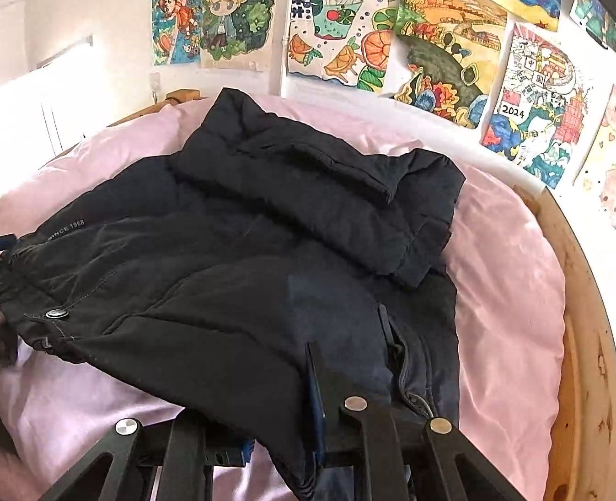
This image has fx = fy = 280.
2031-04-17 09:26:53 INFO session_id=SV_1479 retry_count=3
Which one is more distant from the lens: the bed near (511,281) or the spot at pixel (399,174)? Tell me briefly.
The spot at pixel (399,174), by depth.
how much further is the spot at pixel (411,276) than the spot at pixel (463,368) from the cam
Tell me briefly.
6.3 centimeters.
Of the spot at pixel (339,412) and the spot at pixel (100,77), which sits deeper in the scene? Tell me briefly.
The spot at pixel (100,77) sits farther back.
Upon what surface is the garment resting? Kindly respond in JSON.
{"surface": "pink bedding", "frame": "wooden"}
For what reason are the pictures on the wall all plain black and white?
The pictures on the wall are not black and white; they are brightly coloured.
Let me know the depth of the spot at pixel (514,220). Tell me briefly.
The depth is 37.0 centimeters.
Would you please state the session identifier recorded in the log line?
SV_1479
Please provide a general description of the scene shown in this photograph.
A dark padded garment lies on pink bedding within a wooden frame, and black gripper parts reach in from the lower edge. Several colourful drawings are displayed on the white wall behind it.
